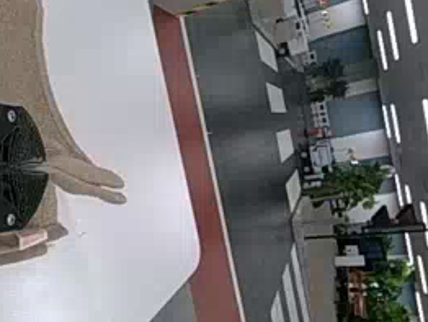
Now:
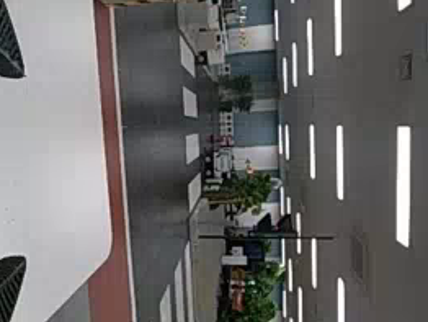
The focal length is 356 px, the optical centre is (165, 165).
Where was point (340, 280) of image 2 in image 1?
out of view
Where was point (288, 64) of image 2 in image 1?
[384, 37]
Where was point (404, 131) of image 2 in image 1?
out of view
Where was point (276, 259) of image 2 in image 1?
[402, 256]
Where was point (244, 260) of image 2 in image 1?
[361, 260]
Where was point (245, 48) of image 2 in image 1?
[330, 29]
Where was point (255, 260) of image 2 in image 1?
[375, 259]
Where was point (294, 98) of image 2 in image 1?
[398, 73]
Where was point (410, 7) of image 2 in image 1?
out of view
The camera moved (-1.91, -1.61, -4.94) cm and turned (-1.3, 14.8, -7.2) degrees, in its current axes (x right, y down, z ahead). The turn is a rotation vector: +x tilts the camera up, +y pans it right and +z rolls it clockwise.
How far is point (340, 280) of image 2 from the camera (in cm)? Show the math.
In image 1: out of view, so can't triangulate
Depth ≈ 635.0 cm
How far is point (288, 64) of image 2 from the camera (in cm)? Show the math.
In image 1: (384, 37)
Lens distortion: small
With the camera's turn undone = (384, 37) rotated by (1.3, -14.8, 7.2) degrees = (286, 63)
Shift in x = 286 - 288 = -2 px, too small to triangulate
Depth ≈ 979.2 cm
